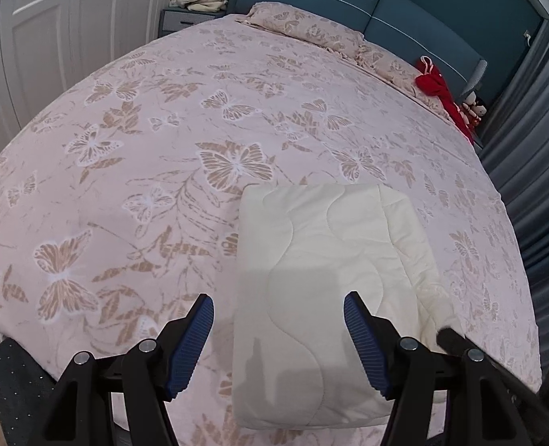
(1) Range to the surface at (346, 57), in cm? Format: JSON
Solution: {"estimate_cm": 107.4}
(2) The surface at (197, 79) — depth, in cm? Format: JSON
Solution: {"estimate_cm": 53.6}
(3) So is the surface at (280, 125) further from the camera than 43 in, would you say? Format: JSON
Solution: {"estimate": false}
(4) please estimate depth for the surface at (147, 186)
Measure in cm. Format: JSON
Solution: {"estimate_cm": 32.9}
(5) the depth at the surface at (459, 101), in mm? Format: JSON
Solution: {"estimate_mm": 1372}
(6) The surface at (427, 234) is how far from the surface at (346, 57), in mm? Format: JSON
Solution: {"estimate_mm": 1098}
